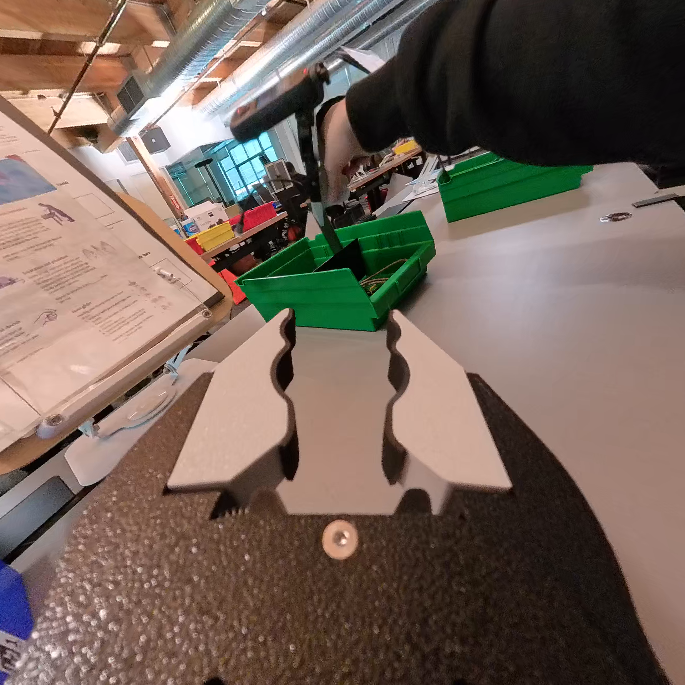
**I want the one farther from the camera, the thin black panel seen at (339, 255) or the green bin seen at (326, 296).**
The thin black panel is deeper.

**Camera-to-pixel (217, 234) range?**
Around 1908 mm.

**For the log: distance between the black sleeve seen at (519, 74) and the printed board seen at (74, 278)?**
That's roughly 479 mm.

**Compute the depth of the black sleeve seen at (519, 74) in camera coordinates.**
210 mm from the camera.

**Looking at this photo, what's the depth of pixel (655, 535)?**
Roughly 146 mm from the viewpoint.

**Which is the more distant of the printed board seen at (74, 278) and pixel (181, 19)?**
The farther one is pixel (181, 19).

